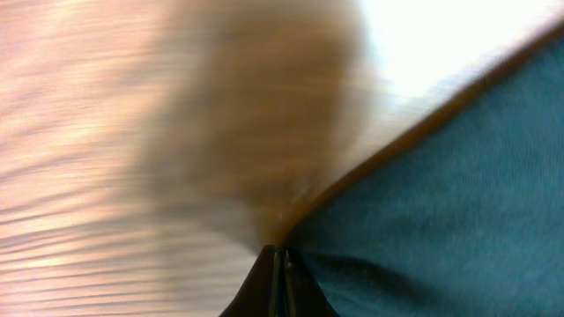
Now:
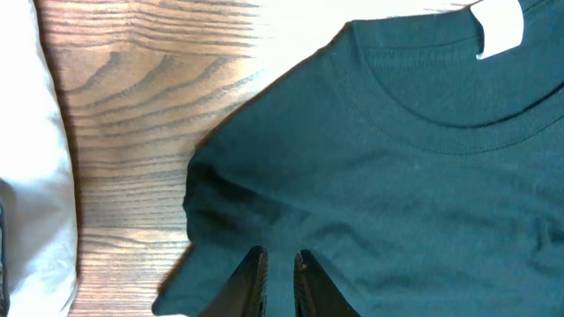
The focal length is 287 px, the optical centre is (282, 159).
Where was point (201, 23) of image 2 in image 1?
out of view
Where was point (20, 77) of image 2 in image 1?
out of view
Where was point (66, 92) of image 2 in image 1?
out of view
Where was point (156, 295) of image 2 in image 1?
out of view
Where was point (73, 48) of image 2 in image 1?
out of view
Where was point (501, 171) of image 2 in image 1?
out of view
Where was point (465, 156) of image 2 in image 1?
out of view
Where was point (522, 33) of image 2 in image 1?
out of view
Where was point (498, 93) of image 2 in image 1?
out of view
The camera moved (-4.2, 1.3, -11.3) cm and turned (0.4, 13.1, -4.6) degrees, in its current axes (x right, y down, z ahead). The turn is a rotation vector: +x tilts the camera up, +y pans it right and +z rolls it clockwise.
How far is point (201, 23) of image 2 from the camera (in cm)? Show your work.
Same point in image 1: out of view, so can't triangulate
Depth by eye ≈ 16.5 cm
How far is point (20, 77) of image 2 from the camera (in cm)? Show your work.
Same point in image 1: out of view, so can't triangulate
Depth by eye ≈ 14.7 cm
